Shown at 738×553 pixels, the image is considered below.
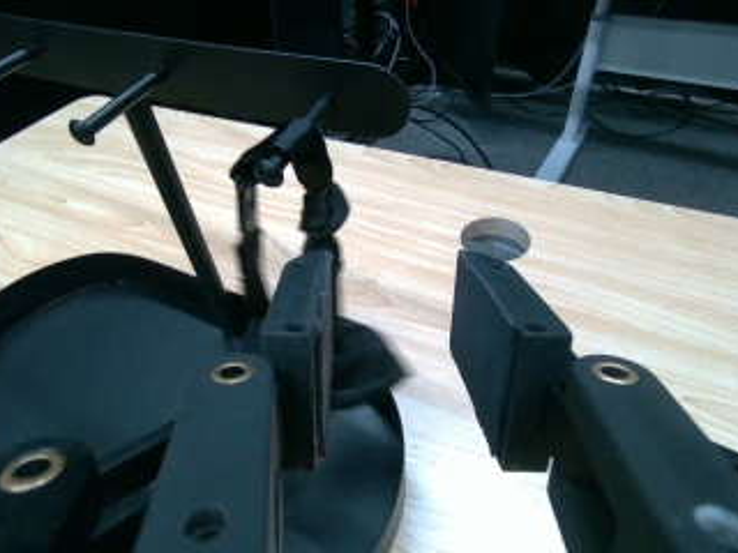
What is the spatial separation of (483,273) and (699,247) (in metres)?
0.329

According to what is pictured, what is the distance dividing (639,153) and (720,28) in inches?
15.11

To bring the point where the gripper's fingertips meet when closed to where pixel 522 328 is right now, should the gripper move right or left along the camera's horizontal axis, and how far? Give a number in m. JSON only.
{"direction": "right", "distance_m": 0.018}

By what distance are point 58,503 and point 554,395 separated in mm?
64

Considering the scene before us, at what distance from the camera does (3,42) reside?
0.652ft

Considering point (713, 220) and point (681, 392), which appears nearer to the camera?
point (681, 392)

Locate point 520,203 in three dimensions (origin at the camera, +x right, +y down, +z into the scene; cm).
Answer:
(11.8, -5.7, 39.9)

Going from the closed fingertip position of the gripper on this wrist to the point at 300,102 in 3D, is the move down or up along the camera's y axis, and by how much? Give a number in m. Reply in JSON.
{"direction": "up", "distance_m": 0.062}

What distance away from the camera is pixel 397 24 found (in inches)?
68.45

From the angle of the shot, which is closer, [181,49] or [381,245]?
[181,49]

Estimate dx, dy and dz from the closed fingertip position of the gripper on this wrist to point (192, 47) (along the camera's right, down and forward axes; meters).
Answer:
(-0.063, -0.082, 0.049)

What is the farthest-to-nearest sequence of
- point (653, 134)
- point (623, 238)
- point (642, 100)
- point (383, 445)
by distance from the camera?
point (642, 100) > point (653, 134) > point (623, 238) > point (383, 445)

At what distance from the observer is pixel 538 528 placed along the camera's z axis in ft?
0.751

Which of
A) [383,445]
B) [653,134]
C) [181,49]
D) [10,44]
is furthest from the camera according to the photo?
[653,134]

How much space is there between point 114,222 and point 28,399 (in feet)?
0.578

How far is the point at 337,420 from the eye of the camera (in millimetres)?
271

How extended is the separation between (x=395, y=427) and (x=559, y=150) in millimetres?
1468

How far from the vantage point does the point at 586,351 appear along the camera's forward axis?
0.295 m

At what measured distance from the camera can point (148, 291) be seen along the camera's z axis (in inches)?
13.87

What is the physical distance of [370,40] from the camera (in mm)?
1742

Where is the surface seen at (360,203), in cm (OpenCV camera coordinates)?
(-0.7, -6.0, 41.4)

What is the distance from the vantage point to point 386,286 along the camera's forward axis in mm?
344

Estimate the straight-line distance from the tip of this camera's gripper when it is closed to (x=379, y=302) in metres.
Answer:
0.222

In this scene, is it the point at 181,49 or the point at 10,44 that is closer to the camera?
the point at 181,49

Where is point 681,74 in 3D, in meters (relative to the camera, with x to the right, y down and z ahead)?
(0.829, -0.537, 1.350)

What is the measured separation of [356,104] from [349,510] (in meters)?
0.184

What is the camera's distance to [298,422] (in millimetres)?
76
